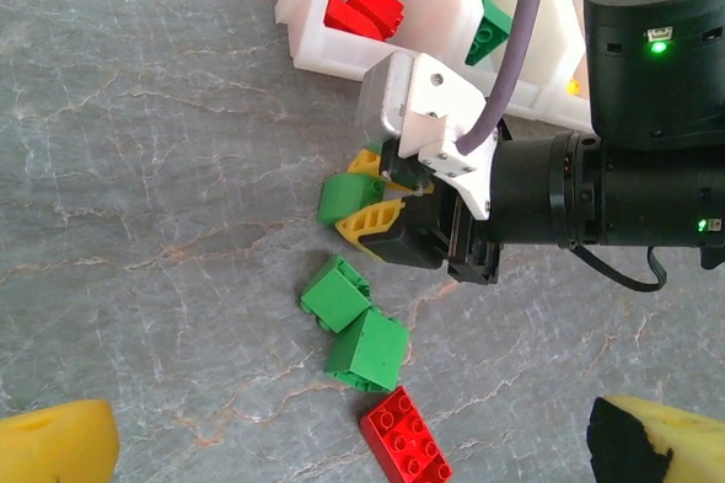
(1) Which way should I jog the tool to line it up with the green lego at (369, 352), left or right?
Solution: right
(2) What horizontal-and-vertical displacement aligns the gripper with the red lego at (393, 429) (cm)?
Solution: right 2.7 centimeters / down 15.0 centimeters
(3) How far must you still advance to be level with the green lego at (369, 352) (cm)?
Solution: approximately 15.4 centimeters
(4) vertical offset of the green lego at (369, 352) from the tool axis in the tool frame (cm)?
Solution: down 10.5 centimeters
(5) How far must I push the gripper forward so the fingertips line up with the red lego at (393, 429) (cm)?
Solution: approximately 13.9 centimeters
